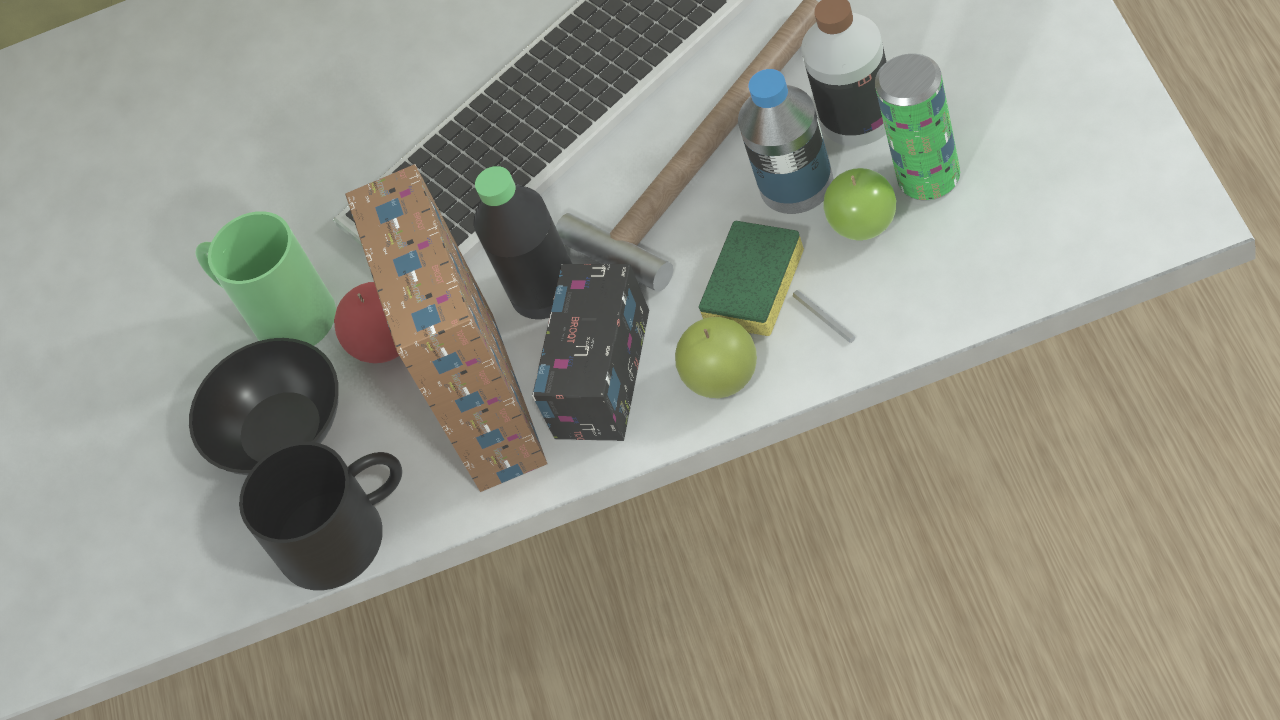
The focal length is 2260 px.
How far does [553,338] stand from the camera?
5.958ft

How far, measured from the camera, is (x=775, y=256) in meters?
1.86

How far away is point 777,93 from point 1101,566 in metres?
0.92

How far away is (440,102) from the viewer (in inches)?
81.87

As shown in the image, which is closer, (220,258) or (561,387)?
(561,387)

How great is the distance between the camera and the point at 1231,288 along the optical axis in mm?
2670

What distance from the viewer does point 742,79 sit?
1.98 m

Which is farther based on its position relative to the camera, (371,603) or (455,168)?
(371,603)

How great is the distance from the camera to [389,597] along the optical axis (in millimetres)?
2713

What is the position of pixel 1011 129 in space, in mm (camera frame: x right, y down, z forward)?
(313, -194, 1908)

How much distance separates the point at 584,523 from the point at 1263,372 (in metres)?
0.81

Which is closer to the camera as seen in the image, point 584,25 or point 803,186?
point 803,186

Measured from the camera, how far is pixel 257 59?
2.17 meters

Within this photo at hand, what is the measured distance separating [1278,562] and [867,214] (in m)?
0.88

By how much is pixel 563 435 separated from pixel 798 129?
1.027ft

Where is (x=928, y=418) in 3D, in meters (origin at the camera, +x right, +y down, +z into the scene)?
(0.341, 0.069, 2.671)

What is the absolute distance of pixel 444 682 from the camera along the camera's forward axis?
2.63 metres
